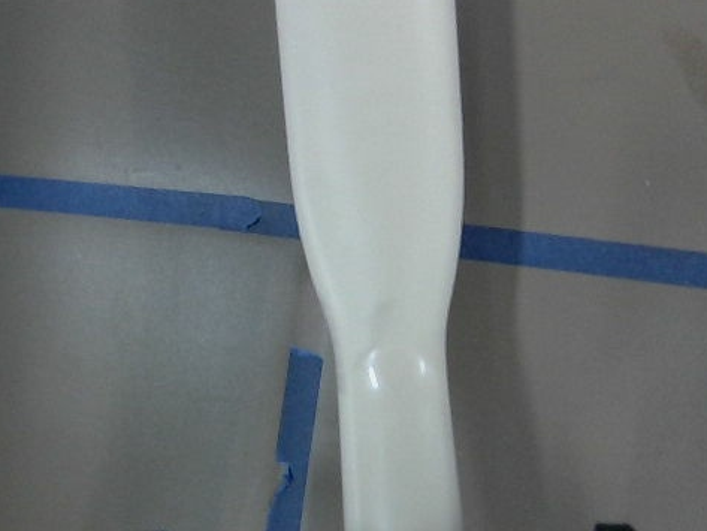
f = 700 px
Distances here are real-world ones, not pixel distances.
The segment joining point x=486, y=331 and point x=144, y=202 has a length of 0.104 m.
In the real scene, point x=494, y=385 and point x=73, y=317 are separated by 0.122 m, point to point.
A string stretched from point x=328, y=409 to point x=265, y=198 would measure 0.062 m.
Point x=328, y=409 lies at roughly 0.192 m from the camera.
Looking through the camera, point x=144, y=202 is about 0.200 m away.
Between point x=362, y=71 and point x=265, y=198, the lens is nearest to point x=362, y=71.
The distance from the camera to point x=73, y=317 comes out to 0.200 m.
